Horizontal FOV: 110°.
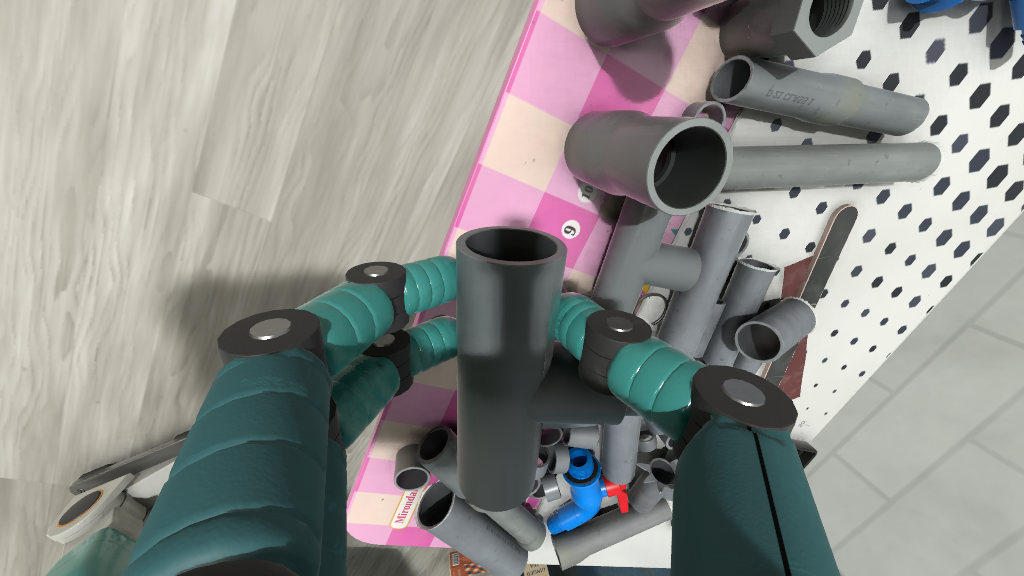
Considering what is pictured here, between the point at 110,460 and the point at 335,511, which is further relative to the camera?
the point at 110,460

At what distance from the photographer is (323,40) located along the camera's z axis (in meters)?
0.371

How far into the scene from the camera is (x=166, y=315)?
1.496 feet

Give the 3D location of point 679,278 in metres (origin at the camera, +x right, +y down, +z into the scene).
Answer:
(0.099, -0.006, 0.216)

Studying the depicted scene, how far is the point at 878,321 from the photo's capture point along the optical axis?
311mm

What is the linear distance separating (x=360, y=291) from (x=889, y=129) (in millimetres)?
297

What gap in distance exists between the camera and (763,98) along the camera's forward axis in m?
0.185

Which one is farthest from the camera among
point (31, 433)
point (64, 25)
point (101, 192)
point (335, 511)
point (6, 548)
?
point (6, 548)

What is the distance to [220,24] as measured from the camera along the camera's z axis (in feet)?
1.150

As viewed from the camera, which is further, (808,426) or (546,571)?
(546,571)

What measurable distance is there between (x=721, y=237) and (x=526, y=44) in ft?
0.491

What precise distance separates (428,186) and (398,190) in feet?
0.120

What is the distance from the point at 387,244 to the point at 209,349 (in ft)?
0.911

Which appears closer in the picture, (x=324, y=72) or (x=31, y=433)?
(x=324, y=72)

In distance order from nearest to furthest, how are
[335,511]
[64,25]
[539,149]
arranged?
[335,511] < [539,149] < [64,25]

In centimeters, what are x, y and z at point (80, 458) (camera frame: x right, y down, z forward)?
(-60.9, 24.1, 51.6)

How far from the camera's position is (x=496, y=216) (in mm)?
208

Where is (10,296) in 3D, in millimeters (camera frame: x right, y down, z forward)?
(-567, 10, 413)

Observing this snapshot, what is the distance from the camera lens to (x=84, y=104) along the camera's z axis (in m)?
0.356

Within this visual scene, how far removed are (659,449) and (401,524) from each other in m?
0.231

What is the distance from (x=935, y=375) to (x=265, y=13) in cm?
84.1

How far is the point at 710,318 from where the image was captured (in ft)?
0.821

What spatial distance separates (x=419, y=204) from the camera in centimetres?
45.9
